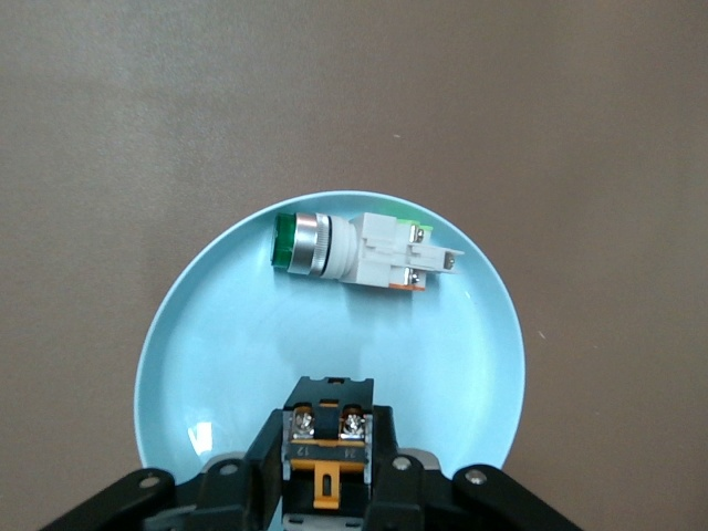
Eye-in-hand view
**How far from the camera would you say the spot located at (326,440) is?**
0.136 m

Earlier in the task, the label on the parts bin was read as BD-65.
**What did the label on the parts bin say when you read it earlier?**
The label on the parts bin said BD-65.

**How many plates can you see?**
There is one plate.

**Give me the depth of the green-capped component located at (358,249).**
0.182 m

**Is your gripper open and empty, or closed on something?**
It is closed on a black part with an orange tab.

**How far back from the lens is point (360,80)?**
0.213 m

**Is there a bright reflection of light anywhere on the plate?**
Yes, there is a bright reflection on the lower left part of the plate.

